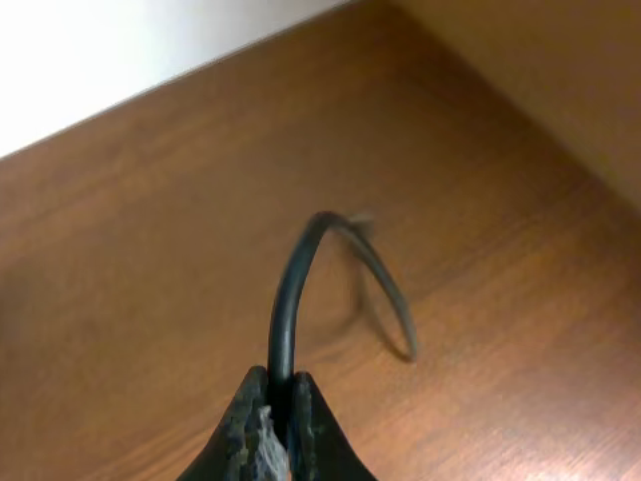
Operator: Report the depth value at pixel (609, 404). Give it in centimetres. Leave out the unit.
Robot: 42.5
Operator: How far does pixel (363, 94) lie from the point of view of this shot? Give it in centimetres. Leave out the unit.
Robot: 58.2
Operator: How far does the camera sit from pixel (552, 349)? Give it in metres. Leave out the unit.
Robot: 0.445
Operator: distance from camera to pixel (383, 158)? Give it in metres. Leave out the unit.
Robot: 0.537
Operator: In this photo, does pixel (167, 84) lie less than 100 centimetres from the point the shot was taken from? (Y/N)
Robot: Y
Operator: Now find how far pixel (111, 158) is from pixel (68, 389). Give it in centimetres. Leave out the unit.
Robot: 27.3
